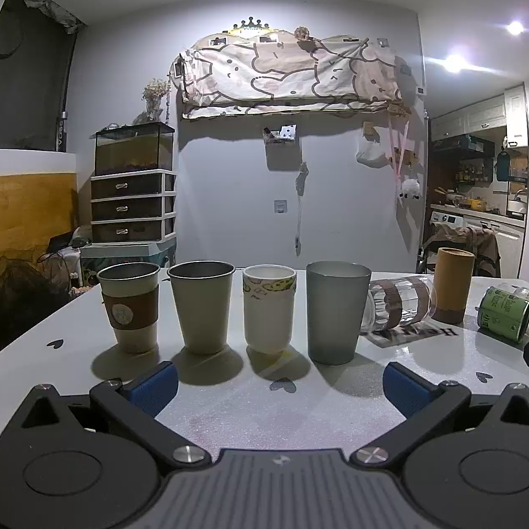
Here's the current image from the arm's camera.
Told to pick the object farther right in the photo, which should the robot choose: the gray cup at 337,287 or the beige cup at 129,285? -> the gray cup
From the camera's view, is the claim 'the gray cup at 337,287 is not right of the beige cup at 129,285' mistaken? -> yes
